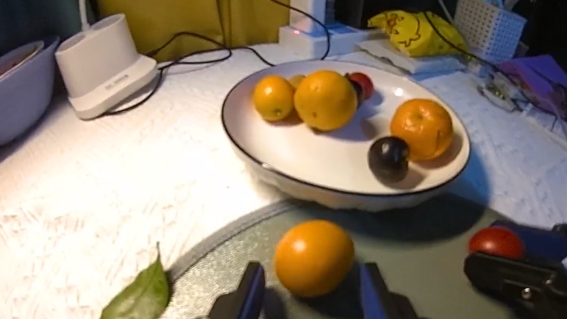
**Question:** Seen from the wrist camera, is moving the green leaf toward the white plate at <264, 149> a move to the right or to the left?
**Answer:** Right

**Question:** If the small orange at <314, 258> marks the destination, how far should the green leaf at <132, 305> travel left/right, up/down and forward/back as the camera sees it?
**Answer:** Right 8.8 cm, up 2.9 cm, back 0.7 cm

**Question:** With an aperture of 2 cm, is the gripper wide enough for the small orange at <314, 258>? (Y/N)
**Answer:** N

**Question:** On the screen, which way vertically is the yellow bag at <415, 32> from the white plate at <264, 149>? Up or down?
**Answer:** Up

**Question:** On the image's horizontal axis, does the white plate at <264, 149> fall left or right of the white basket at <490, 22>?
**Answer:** Left

